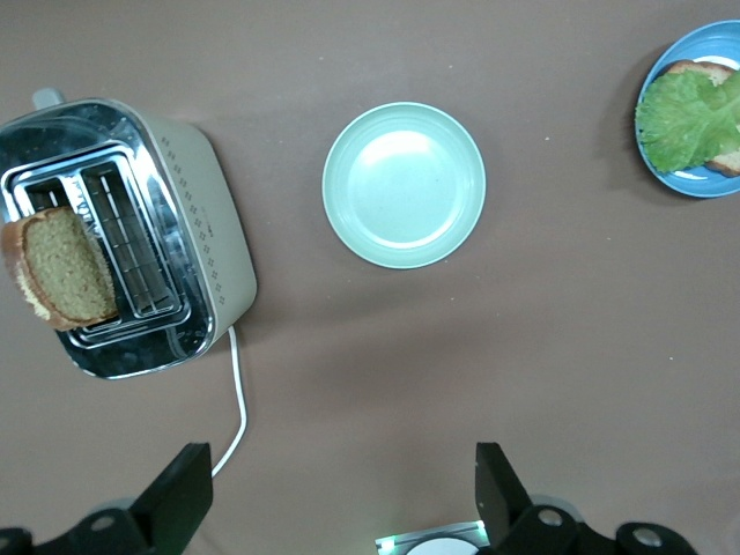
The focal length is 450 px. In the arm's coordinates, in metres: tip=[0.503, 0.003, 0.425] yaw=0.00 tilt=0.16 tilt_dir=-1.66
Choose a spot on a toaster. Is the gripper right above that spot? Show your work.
Toaster: at (140, 176)
Spot straight below the gripper: (370, 251)
Error right in the image ≈ -0.195 m
Error up in the image ≈ 0.099 m
Image right, in the arm's axes = (cos(yaw), sin(yaw)) = (cos(0.00), sin(0.00)) = (1.000, 0.000)
Image up, in the arm's axes = (-sin(yaw), cos(yaw)) = (0.000, 1.000)
Move = error right * image right + error up * image up = -0.195 * (1.000, 0.000) + 0.099 * (0.000, 1.000) = (-0.195, 0.099) m
Target = tip + move = (0.503, 0.003) + (-0.195, 0.099) = (0.308, 0.102) m
Distance to move = sqrt((-0.195)^2 + 0.099^2) = 0.219 m
Lined up (within 0.02 m)? 0.219 >= 0.02, so no
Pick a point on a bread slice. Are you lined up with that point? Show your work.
Bread slice: at (58, 266)
Spot straight below the gripper: (370, 251)
Error right in the image ≈ -0.264 m
Error up in the image ≈ 0.025 m, ignoring height (the point only appears below the landing spot because of the viewpoint)
Image right, in the arm's axes = (cos(yaw), sin(yaw)) = (cos(0.00), sin(0.00)) = (1.000, 0.000)
Image up, in the arm's axes = (-sin(yaw), cos(yaw)) = (0.000, 1.000)
Move = error right * image right + error up * image up = -0.264 * (1.000, 0.000) + 0.025 * (0.000, 1.000) = (-0.264, 0.025) m
Target = tip + move = (0.503, 0.003) + (-0.264, 0.025) = (0.239, 0.028) m
Distance to move = sqrt((-0.264)^2 + 0.025^2) = 0.265 m
Lined up (within 0.02 m)? 0.265 >= 0.02, so no
